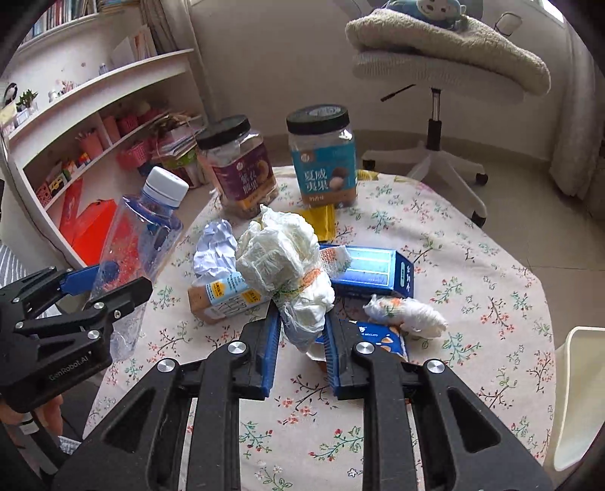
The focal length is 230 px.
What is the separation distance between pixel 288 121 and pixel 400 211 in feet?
0.726

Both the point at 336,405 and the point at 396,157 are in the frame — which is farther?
the point at 396,157

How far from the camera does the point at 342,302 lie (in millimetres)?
269

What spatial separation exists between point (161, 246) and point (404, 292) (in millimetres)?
233

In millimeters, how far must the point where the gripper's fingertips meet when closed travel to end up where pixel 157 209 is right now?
114

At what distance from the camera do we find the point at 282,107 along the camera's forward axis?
107.8cm

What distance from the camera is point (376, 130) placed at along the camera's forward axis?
3.501 ft

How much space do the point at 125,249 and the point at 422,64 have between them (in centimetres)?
60.6

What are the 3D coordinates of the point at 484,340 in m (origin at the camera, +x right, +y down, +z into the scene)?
(0.207, 0.107, 0.190)

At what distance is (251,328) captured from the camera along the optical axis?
0.303 ft

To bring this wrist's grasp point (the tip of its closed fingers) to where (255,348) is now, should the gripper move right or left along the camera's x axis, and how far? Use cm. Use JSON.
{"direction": "left", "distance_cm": 1.9}

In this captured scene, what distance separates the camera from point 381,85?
0.878m

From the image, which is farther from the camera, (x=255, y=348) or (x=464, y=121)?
(x=464, y=121)

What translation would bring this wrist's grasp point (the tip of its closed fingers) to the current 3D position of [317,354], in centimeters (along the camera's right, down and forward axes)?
(1.2, 5.8, 6.1)

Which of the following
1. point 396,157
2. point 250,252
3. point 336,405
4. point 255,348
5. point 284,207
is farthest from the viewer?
point 396,157

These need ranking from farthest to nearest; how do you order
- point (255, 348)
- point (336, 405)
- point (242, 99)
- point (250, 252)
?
point (242, 99), point (336, 405), point (250, 252), point (255, 348)

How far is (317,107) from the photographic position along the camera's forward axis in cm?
32.2

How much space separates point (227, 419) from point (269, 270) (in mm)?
62

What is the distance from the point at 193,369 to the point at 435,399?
0.081 metres

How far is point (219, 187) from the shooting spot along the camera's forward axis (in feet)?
1.257

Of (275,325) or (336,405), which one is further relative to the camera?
(336,405)

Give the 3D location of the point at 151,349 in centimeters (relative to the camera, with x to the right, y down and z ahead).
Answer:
(-21.3, 14.4, 25.3)

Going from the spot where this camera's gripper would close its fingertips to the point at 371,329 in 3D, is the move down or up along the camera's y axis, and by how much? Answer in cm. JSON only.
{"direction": "down", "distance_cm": 4.5}

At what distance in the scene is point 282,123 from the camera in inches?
45.41

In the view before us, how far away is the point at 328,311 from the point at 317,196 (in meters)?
0.283

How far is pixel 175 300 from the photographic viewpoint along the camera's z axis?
30.9 centimetres

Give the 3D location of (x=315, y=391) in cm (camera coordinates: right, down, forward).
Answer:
(1.3, 14.4, 20.2)
